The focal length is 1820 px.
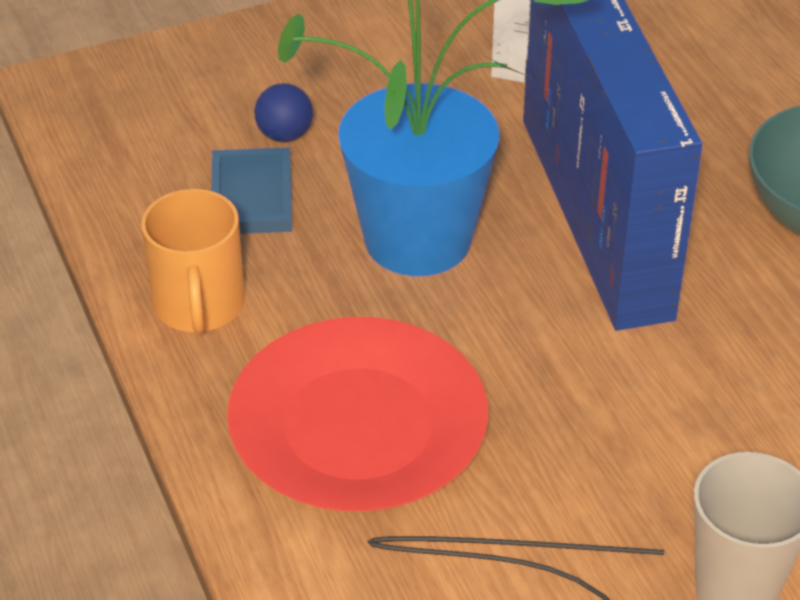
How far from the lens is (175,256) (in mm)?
1514

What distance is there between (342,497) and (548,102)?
17.90 inches

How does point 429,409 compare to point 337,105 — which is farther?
point 337,105

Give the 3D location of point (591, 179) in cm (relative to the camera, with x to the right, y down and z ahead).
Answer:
(16.5, -10.4, 157.1)

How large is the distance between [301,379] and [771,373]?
1.304 feet

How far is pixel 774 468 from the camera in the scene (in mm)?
1332

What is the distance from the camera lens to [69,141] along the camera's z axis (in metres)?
1.759

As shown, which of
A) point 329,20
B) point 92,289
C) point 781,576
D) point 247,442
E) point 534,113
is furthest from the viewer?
point 329,20

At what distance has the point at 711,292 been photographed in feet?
5.279

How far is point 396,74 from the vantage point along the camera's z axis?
1507 mm

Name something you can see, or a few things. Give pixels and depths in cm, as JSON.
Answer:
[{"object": "box", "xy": [613, 153], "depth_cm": 149.3}, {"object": "mug", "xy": [198, 275], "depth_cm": 151.1}]

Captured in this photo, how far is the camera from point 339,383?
1.526m

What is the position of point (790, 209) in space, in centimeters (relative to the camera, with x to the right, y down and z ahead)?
(34.3, -7.9, 159.5)

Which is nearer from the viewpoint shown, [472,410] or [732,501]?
[732,501]

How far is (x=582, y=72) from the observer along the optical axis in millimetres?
1545

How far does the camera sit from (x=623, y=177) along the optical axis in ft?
4.844

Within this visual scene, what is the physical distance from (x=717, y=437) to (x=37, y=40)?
2.012 m

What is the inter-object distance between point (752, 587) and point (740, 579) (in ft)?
0.044
